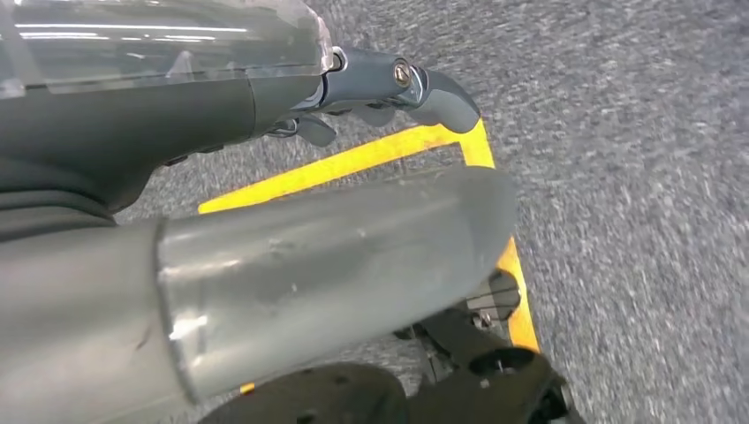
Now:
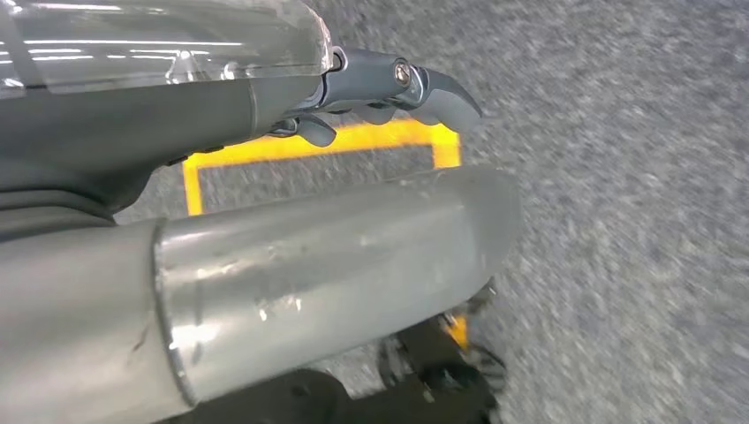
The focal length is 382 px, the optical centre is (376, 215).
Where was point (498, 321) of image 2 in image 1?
[569, 318]
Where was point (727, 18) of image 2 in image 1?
out of view
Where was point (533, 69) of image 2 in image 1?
[548, 46]
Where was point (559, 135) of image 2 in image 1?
[590, 104]
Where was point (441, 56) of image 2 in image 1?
[450, 54]
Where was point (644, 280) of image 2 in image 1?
[723, 237]
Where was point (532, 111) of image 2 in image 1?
[555, 87]
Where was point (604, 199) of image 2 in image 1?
[654, 158]
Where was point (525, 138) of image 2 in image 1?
[555, 114]
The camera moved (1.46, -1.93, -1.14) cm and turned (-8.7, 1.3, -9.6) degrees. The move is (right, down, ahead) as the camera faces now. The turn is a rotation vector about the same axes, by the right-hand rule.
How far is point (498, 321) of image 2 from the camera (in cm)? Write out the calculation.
In image 1: (569, 318)
Lens distortion: small
Without the rotation = (569, 318) rotated by (8.7, -1.3, 9.6) degrees = (538, 286)
Shift in x = 538 − 498 = 40 px
Pixels from centre = 538 − 376 = 162 px
Depth = (focal length × move right − pixels from centre × move ahead) / shift = (382 × 1.46 − 162 × (-1.14)) / 40 = (557.72 − (-184.68)) / 40 = 742.4 / 40 = 18.6 cm
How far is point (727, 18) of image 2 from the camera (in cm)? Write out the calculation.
In image 1: out of view, so can't triangulate
Estimated depth ≈ 13.3 cm
